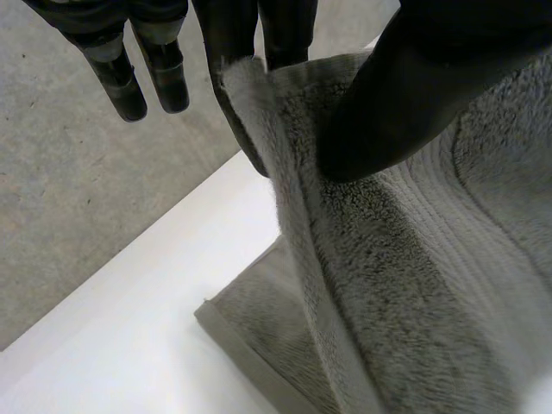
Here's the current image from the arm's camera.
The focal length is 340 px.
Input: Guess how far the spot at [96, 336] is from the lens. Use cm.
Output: Depth: 41.6 cm.
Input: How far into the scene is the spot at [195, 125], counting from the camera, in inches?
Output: It's about 25.9 in away.
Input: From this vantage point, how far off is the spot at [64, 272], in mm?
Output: Its depth is about 556 mm.
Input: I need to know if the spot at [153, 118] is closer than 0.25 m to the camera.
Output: no
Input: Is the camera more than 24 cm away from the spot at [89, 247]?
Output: yes
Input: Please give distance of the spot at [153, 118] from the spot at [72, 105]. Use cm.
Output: Roughly 12.9 cm in a straight line.
